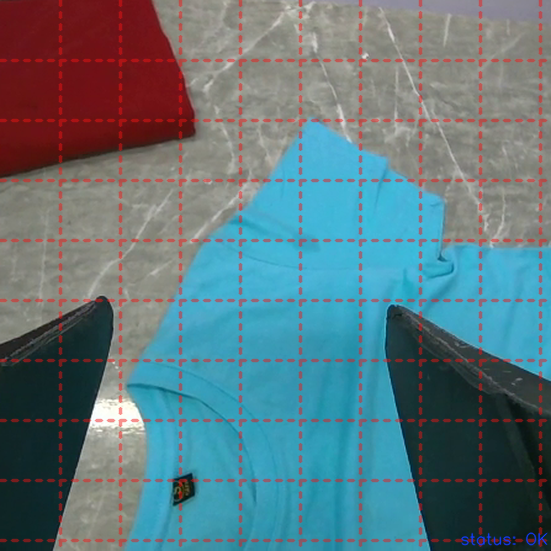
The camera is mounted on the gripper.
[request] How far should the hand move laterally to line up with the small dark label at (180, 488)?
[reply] Left 5 cm.
